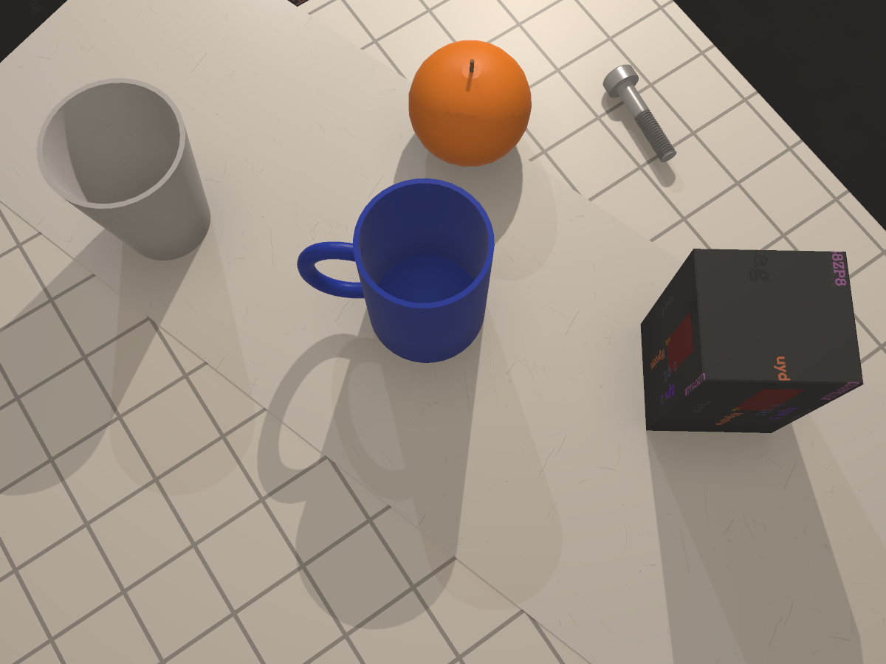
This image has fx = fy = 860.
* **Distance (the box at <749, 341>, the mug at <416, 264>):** 22.3 cm
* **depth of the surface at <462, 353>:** 54.2 cm
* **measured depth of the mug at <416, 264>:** 55.6 cm
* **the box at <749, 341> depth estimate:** 41.7 cm
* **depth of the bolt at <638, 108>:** 57.8 cm
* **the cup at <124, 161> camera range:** 54.1 cm
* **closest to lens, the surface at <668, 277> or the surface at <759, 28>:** the surface at <668, 277>
